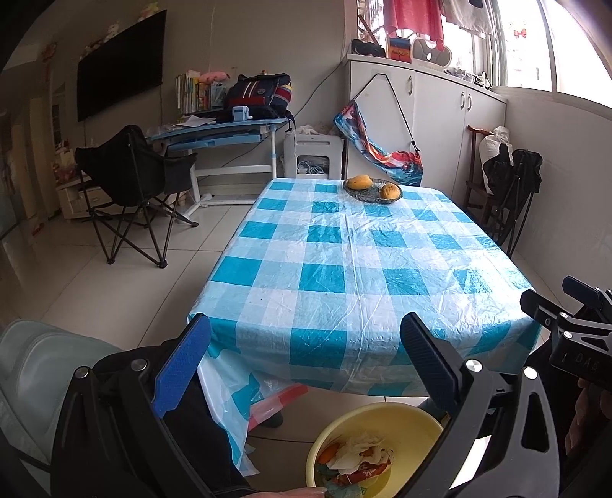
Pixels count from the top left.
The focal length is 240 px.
<question>Is point x=186, y=299 nearer to the point the photo was taken from than point x=285, y=210? Yes or no?</question>
<answer>no</answer>
<question>Who's farther from the camera here, point x=152, y=245 or point x=217, y=171?</question>
<answer>It's point x=217, y=171.</answer>
<question>Assess if point x=394, y=164 is at a larger distance from the camera than point x=204, y=300. Yes or no?</question>
<answer>yes</answer>
<question>What depth would a depth sensor at the camera report for point x=297, y=107? A rough figure will do.</question>
<answer>The depth is 137 centimeters.</answer>
